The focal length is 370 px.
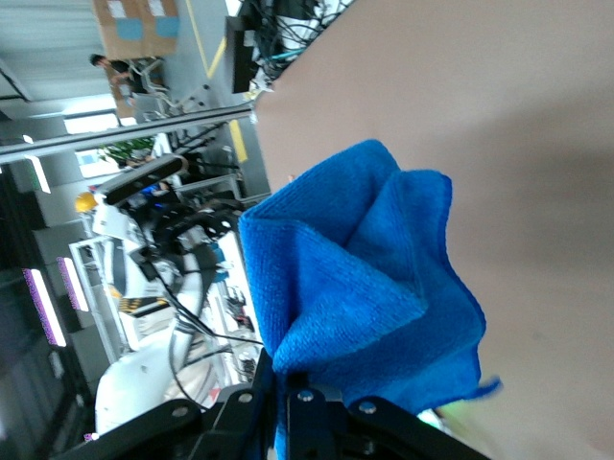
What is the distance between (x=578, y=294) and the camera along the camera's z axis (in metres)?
0.522

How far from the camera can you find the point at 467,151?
2.026ft

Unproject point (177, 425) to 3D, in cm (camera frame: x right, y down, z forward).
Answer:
(-3.7, 5.4, 10.3)

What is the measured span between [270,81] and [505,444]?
1.151 m

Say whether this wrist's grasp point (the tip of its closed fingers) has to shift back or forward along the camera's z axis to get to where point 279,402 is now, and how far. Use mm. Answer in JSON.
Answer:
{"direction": "back", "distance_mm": 32}

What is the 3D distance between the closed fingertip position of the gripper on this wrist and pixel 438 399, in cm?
7.0

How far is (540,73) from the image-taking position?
1.572ft

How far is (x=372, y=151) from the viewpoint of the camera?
16.6 cm

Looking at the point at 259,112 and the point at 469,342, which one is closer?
the point at 469,342

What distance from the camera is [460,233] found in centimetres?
68.1

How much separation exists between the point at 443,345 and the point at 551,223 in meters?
0.479

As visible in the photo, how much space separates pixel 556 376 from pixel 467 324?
0.582 metres

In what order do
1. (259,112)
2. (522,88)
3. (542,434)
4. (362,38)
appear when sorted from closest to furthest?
(522,88)
(542,434)
(362,38)
(259,112)

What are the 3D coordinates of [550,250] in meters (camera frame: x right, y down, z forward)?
(0.353, 0.028, 0.540)

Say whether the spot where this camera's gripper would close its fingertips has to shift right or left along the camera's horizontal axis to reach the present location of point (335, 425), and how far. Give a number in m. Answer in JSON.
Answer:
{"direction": "right", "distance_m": 0.018}

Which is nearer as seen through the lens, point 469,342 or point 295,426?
point 295,426

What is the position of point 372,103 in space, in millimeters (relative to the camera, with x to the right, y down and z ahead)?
(136, -277, 796)

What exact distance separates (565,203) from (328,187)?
488mm

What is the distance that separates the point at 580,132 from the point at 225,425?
0.538 m

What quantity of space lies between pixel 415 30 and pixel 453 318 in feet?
2.056

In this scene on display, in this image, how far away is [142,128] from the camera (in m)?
1.263

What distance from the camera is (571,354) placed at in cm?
55.8

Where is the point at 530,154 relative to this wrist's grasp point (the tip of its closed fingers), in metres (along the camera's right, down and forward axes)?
(0.326, -0.169, 0.361)

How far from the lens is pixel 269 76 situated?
3.879ft

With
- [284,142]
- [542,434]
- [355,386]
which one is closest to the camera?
[355,386]

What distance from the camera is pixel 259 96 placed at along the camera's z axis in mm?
1337

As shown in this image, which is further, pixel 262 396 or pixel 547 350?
pixel 547 350
